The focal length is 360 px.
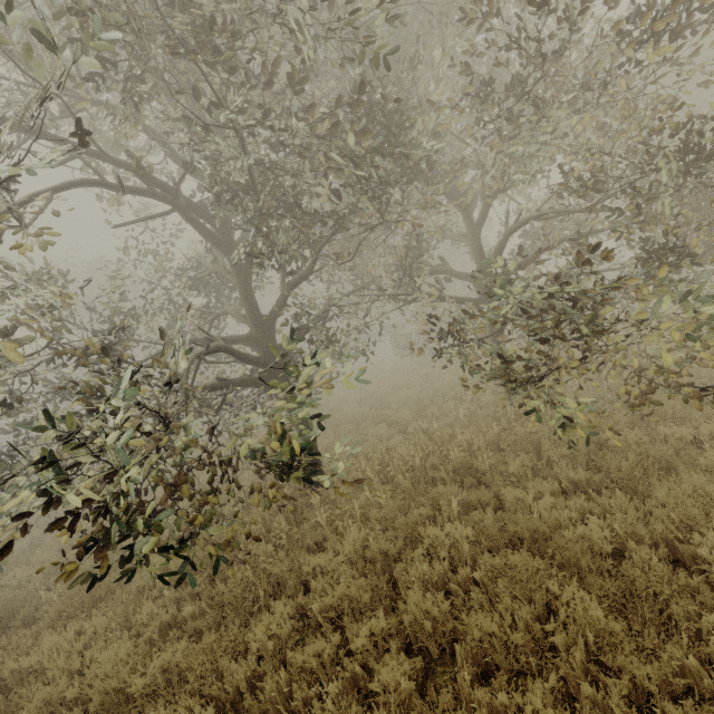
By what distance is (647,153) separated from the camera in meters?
4.57

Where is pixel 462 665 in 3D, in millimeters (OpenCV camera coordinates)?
(1034, 3026, 3502)

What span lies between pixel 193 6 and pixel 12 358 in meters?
4.97

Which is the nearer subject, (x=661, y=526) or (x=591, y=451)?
(x=661, y=526)

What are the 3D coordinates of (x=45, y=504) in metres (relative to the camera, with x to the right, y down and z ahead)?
(-2.37, 1.12, 2.72)

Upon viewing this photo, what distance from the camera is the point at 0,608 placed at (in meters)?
7.61

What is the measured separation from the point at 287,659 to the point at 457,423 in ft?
22.8

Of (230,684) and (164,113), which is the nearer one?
(230,684)

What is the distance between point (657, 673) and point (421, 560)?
2576 millimetres

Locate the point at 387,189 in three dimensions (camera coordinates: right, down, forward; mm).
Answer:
(573, -3136, 6668)

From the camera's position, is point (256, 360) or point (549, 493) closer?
point (549, 493)

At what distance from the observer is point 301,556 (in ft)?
19.3

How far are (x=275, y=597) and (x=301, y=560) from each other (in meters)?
0.63

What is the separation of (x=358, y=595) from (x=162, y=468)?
9.17ft

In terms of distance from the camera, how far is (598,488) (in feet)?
18.7

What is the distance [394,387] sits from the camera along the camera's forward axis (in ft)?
58.0

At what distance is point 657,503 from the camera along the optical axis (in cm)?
444

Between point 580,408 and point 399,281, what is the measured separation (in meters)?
5.46

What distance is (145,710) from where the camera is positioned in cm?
399

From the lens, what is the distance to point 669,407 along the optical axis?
628 cm

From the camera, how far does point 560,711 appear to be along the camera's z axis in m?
2.96

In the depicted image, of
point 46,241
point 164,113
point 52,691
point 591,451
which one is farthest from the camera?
point 591,451

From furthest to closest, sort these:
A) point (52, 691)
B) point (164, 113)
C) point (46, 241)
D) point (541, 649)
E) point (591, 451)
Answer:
point (591, 451) → point (164, 113) → point (52, 691) → point (541, 649) → point (46, 241)
